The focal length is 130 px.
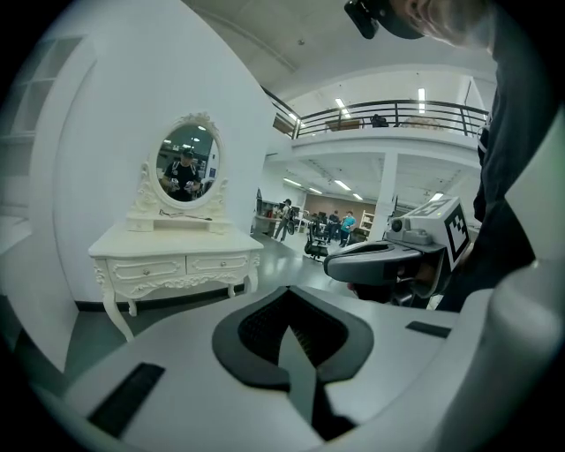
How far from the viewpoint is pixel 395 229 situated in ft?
0.542

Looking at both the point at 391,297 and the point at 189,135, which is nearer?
the point at 391,297

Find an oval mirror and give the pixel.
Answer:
(190, 162)

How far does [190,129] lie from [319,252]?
9.868ft

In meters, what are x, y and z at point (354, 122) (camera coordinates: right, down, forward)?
(1.425, -2.064, 2.123)

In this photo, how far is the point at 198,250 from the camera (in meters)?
0.603

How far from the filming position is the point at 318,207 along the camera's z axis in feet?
13.455

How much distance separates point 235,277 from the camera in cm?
78.6

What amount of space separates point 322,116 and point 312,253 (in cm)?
334.3

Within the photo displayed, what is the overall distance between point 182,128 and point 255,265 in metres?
1.056

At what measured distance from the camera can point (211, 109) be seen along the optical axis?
692 mm

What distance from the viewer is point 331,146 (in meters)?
2.392

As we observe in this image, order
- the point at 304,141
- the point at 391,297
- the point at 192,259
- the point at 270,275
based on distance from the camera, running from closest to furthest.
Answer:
the point at 391,297 → the point at 192,259 → the point at 270,275 → the point at 304,141

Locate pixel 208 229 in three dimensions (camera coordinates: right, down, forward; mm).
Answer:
(-528, 36, 862)

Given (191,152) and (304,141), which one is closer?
(191,152)

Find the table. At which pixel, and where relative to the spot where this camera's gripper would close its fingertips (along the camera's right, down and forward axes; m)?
(177, 252), offset (-0.516, 0.080, 0.417)

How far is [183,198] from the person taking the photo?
773 millimetres

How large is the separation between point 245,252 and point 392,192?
218.9 cm

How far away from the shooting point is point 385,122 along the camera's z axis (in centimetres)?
173.7
